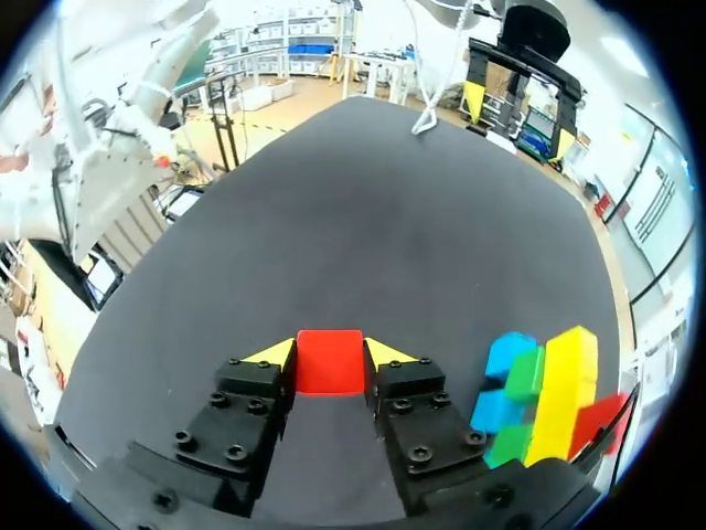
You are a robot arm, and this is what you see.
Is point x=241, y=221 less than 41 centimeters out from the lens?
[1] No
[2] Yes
2
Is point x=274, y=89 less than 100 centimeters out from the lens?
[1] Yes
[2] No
2
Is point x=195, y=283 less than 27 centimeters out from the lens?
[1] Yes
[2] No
1
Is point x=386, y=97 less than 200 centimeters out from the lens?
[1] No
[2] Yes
1
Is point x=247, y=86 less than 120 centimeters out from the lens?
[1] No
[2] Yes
1
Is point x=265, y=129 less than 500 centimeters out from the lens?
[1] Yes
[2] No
1
